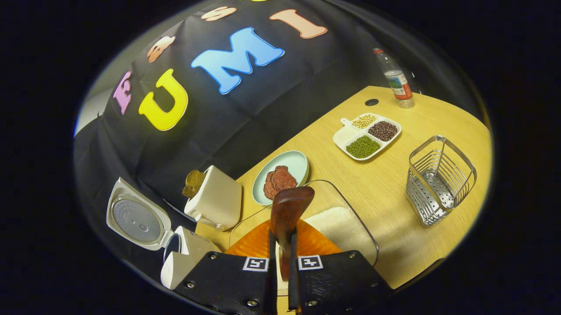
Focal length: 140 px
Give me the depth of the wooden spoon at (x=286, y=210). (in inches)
Estimated at 3.5 in.

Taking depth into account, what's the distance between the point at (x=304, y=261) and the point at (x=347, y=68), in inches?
It comes to 30.2 in.

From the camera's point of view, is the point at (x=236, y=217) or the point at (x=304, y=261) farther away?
The point at (x=236, y=217) is the more distant one.

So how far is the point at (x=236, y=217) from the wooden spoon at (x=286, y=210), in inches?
Close to 15.4 in.

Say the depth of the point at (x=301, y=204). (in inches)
Somewhere near 3.4 in.

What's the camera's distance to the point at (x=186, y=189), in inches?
15.1 in from the camera.

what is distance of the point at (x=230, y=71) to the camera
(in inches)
Roughly 18.1 in.

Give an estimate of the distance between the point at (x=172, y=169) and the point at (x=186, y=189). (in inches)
Looks like 16.8 in.

